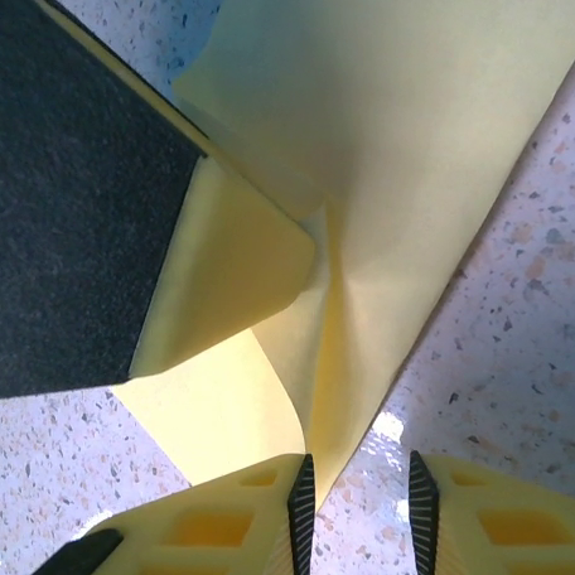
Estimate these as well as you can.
Measured only along the gripper's pointing direction, how far away from the fingertips is the yellow sheet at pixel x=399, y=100? [cm]
Answer: 4.7 centimetres
The yellow sheet sideways from the fingers: how far? [cm]
Answer: 0.8 centimetres to the right
